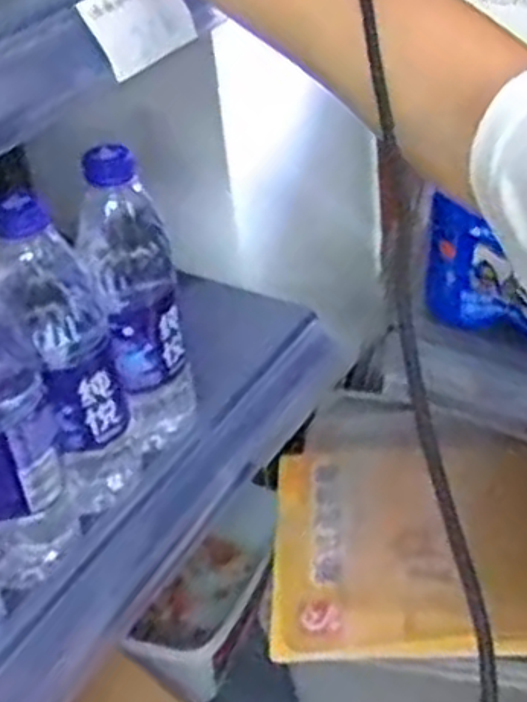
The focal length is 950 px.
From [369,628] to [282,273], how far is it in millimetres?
331

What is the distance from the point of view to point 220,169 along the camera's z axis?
0.855m

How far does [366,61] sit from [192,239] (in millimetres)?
580

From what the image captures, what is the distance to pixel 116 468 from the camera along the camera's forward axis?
2.240ft

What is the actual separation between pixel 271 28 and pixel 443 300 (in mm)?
306

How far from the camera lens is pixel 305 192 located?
0.908 m

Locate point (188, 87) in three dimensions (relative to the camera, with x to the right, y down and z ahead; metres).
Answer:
(-0.064, -0.225, 0.788)

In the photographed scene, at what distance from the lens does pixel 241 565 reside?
1119 mm

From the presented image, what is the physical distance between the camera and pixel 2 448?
1.807 ft

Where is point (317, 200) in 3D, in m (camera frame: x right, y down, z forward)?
(0.053, -0.149, 0.912)

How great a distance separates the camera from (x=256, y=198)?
89.6 centimetres

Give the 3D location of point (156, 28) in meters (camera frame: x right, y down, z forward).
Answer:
(-0.058, -0.175, 0.496)

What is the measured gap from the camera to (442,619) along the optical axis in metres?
0.787

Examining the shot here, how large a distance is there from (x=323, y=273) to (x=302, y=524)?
0.782 ft

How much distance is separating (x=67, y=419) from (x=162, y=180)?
0.354m

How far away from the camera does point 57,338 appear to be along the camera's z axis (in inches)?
22.75

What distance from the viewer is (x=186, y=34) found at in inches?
20.14
